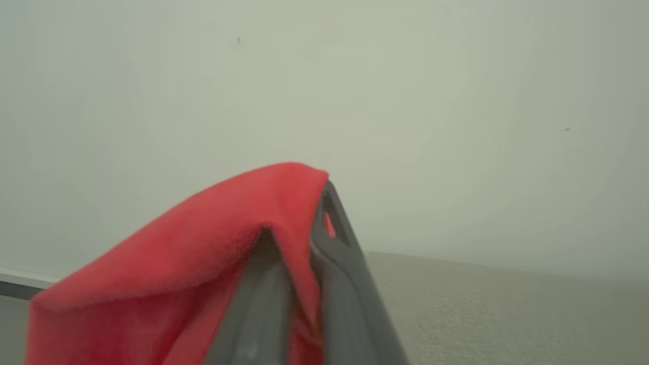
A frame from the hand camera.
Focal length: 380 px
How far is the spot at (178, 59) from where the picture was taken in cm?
Seen from the camera, the spot at (178, 59) lies at a depth of 58.7 cm.
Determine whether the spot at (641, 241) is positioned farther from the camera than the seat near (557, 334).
yes
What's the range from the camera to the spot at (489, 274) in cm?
From the viewpoint of this photo, the spot at (489, 274) is 53.1 cm away.
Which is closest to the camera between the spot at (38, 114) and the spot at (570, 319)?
In the comparison between the spot at (38, 114) and the spot at (570, 319), the closer to the camera is the spot at (570, 319).
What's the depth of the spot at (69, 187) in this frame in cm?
The camera sees the spot at (69, 187) at a depth of 67.4 cm.
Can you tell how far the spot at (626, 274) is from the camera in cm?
The spot at (626, 274) appears at a camera distance of 68.4 cm.
